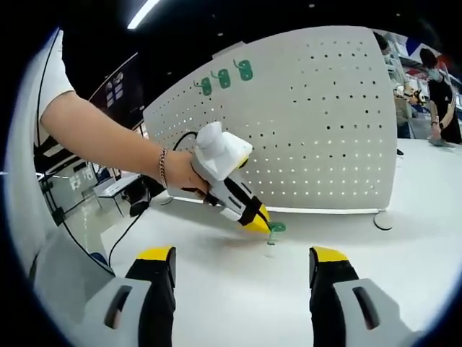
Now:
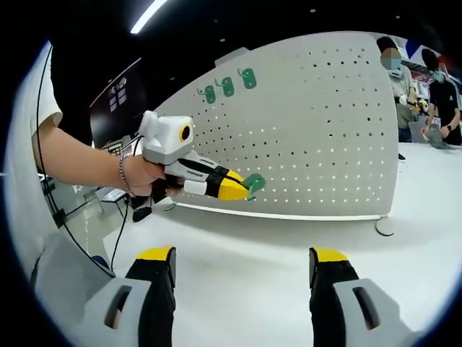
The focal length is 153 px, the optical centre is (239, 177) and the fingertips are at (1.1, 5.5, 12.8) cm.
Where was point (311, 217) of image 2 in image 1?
[308, 209]
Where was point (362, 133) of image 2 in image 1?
[360, 125]
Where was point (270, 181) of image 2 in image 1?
[267, 173]
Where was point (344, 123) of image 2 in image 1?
[342, 115]
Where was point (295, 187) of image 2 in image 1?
[292, 179]
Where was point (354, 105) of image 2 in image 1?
[351, 97]
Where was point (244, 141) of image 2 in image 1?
[240, 133]
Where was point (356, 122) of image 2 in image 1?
[354, 114]
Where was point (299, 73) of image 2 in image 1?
[296, 64]
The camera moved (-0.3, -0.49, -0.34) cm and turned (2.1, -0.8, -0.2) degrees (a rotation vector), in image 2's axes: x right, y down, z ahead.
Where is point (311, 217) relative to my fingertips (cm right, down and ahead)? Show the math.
Same point in image 1: (308, 209)
Lens distortion: small
Without the rotation = (308, 209) rotated by (-2.1, 0.8, 0.2) degrees = (311, 215)
Parallax in y = 215 − 217 = -2 px, too small to triangulate
Depth by eye ≈ 30.6 cm
Right of the camera ≈ 16.0 cm
Down from the camera ≈ 8.9 cm
Offset = (right, down, depth) − fingertips = (16.0, 8.9, 30.6) − (1.1, 5.5, 12.8) = (14.9, 3.4, 17.8) cm
Would closing now pinch that exact spot? no
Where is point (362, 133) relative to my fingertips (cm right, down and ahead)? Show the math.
Same point in image 1: (360, 125)
Lens distortion: too large to triangulate
Depth by eye ≈ 19.2 cm
Right of the camera ≈ 21.2 cm
Down from the camera ≈ -7.6 cm
Offset = (right, down, depth) − fingertips = (21.2, -7.6, 19.2) − (1.1, 5.5, 12.8) = (20.1, -13.1, 6.4) cm
Would closing now pinch that exact spot? no
